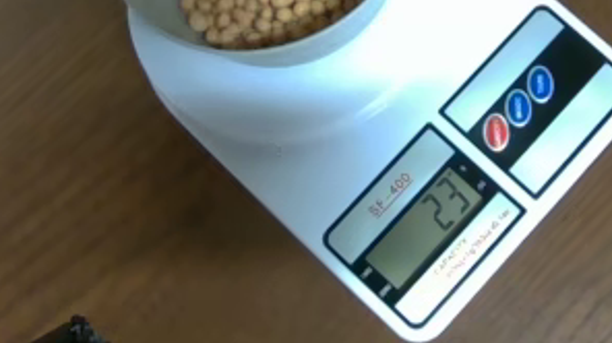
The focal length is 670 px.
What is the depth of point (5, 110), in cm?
33.3
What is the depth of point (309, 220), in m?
0.280
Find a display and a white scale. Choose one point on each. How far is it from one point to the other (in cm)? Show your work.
Display: pixel (431, 222), depth ≈ 28.0 cm
White scale: pixel (412, 143), depth ≈ 28.6 cm
Offset in the image plane ≈ 3.3 cm
Depth offset = 28.6 - 28.0 = 0.6 cm
Total distance = √(offset in the image plane² + depth offset²) = √(3.3² + 0.6²) = 3.4 cm
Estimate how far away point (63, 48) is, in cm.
33.9
